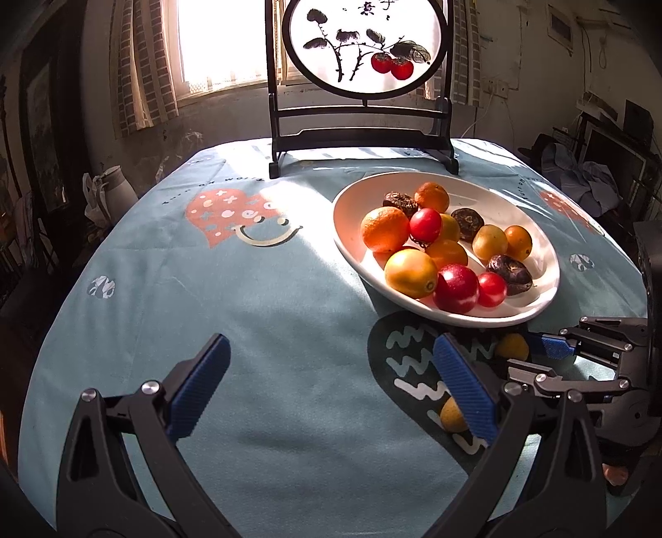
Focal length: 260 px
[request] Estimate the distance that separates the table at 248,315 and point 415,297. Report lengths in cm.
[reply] It comes to 13.0 centimetres.
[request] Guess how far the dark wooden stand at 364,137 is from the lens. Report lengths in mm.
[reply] I'd say 454 millimetres.
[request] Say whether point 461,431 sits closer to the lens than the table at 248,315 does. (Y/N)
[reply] Y.
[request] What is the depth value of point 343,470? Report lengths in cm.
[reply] 11.1 centimetres.
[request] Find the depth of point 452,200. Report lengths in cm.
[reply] Estimated at 32.3 centimetres.
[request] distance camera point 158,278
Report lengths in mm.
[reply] The depth is 221 millimetres.
